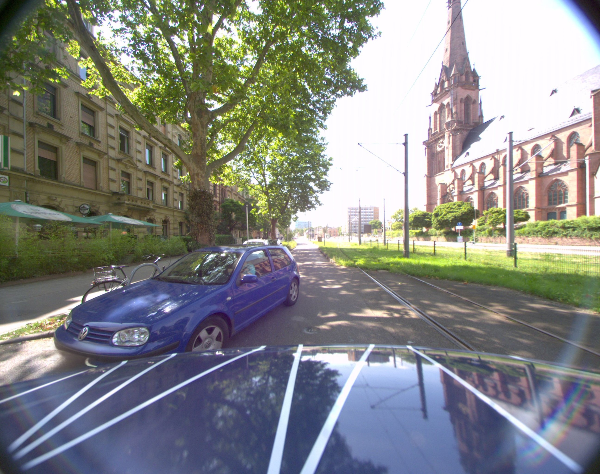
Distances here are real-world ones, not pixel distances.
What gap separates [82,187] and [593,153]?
5463 cm

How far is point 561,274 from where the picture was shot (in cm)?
783

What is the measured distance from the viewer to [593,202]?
89.1 ft

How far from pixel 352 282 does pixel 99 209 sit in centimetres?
1946

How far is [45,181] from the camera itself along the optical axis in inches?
487

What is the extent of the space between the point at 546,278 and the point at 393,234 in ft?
218

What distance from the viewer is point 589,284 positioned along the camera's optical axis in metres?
5.96

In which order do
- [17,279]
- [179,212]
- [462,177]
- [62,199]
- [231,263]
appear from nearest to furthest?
[231,263] → [17,279] → [62,199] → [179,212] → [462,177]

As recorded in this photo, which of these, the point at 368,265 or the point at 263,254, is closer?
the point at 263,254

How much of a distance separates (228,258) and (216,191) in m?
38.3

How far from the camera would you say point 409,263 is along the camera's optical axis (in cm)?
1078

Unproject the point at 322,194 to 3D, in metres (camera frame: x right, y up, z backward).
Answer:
(2.86, 6.01, -28.29)

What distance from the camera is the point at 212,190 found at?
3633 centimetres

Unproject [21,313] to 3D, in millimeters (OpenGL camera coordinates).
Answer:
(-6326, -1669, -4764)

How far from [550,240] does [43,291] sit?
43.0 m

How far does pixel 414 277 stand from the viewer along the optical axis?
25.6 feet

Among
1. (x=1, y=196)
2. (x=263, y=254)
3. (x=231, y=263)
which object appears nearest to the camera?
(x=231, y=263)

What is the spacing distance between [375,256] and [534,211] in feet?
144

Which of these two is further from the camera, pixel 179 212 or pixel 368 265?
pixel 179 212

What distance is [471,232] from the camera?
3811 cm

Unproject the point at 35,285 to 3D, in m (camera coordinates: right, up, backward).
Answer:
(-9.20, -1.62, -7.30)

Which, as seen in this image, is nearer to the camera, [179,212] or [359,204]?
[179,212]

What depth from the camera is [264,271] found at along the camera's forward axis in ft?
13.7
